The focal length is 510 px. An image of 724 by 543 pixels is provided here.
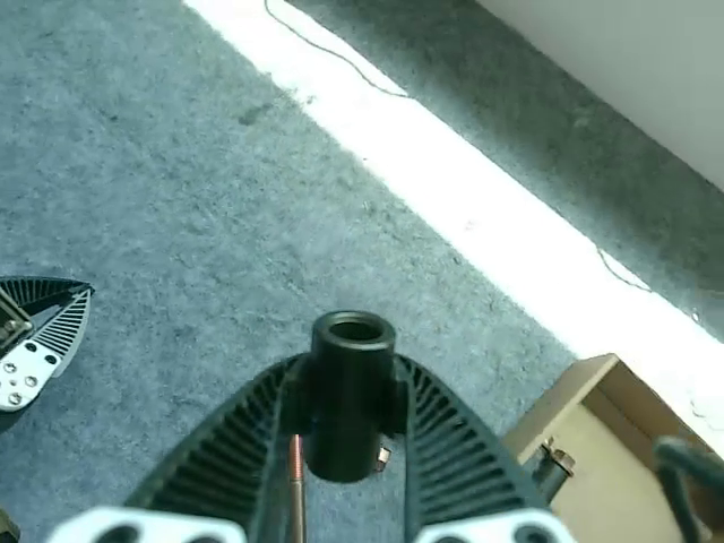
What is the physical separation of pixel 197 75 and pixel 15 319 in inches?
9.05

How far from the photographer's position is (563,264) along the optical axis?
1.267ft

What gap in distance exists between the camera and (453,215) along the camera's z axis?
38.6 cm

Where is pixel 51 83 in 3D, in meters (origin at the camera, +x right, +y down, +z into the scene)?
(-0.238, -0.139, 0.376)

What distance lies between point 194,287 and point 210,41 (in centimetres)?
20.1

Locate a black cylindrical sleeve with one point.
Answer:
(352, 335)

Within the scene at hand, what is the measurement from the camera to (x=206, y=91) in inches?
15.35

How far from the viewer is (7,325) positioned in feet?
0.800

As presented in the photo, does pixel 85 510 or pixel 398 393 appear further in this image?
pixel 85 510

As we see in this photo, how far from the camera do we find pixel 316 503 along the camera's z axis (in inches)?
12.41

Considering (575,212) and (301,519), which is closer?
(301,519)

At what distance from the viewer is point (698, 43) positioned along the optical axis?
14.19 inches

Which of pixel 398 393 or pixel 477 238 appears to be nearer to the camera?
pixel 398 393

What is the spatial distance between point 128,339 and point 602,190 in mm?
366

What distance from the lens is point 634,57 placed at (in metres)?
0.398

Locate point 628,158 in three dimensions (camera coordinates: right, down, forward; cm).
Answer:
(20.9, -9.3, 42.2)

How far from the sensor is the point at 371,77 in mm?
413

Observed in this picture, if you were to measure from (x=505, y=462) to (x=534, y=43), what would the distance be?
44.1 centimetres
